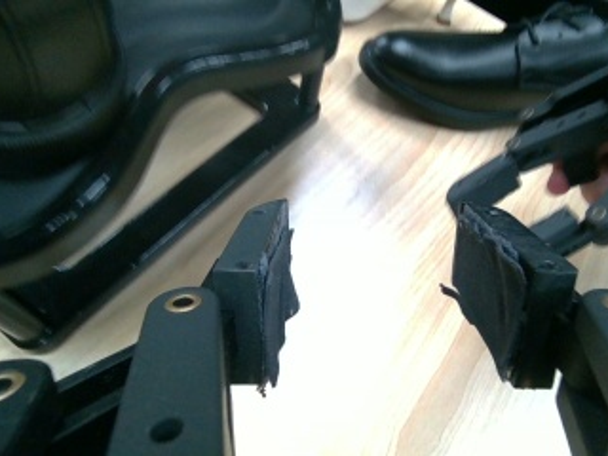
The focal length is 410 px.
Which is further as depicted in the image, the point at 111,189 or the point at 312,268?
the point at 312,268

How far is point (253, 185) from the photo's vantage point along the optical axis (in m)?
0.314

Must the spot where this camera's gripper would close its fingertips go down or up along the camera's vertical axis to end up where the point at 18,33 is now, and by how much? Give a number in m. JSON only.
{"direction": "up", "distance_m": 0.057}

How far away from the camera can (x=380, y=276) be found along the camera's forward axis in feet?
0.949

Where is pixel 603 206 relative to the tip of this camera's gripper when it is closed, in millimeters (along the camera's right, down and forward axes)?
(107, -11, 52)

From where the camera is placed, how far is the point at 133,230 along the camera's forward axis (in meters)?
0.272

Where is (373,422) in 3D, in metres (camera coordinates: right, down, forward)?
(0.041, 0.115, 0.241)

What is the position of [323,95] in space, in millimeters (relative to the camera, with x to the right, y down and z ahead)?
(19, -120, 373)

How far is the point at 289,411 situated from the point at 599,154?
22.2 cm

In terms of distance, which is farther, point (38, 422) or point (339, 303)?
point (339, 303)

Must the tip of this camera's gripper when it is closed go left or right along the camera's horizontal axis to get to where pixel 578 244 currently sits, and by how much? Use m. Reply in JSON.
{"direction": "right", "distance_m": 0.103}

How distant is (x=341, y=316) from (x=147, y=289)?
0.124 m

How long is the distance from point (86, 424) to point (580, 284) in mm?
350

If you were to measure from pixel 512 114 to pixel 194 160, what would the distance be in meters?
0.285

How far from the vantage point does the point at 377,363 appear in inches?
10.17

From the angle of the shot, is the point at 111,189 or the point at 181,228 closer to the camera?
the point at 111,189

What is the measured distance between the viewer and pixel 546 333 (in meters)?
0.073

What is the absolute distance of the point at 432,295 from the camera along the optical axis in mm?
287

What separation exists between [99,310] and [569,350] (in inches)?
9.89

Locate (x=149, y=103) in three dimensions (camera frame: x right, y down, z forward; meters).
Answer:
(-0.071, -0.057, 0.195)

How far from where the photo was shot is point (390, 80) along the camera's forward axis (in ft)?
1.170

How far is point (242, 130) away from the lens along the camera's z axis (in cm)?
34.0

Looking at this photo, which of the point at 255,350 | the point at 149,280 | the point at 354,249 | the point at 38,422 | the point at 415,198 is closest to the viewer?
the point at 38,422

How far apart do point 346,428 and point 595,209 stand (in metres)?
0.174

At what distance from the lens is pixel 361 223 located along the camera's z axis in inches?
12.20

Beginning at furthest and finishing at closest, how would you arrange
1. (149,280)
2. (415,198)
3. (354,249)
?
(415,198)
(354,249)
(149,280)

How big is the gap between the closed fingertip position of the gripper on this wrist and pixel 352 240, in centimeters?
19.2
